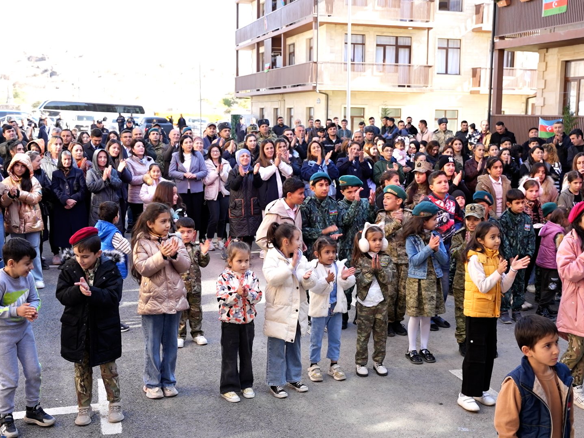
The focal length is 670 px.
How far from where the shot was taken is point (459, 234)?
23.6 feet

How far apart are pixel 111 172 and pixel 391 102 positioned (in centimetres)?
2844

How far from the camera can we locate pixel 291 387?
598 cm

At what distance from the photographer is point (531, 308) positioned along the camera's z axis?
28.5 feet

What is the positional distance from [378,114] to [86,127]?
1972 centimetres

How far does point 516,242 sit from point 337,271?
117 inches

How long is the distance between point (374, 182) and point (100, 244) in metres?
7.56

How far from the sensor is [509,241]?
8.00m

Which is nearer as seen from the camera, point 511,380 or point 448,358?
point 511,380

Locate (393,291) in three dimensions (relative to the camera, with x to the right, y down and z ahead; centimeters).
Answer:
(108, 77, 710)

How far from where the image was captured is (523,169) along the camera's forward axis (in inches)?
482

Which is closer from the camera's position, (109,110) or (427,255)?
(427,255)

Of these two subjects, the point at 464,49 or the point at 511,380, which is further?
the point at 464,49

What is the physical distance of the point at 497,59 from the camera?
2291 cm

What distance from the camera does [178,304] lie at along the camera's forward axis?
564cm

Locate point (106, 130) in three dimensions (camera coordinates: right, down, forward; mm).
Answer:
(-6821, -3237, 24790)

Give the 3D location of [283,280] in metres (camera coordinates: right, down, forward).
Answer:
(-0.07, 0.51, 5.61)

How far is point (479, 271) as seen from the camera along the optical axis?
552 cm

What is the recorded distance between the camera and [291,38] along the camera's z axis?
39815mm

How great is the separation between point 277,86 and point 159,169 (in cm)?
3091

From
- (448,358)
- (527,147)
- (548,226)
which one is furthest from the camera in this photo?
(527,147)

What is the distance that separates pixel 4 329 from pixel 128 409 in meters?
1.19

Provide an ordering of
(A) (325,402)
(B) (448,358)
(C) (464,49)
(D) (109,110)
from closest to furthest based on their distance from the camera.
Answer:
(A) (325,402)
(B) (448,358)
(C) (464,49)
(D) (109,110)
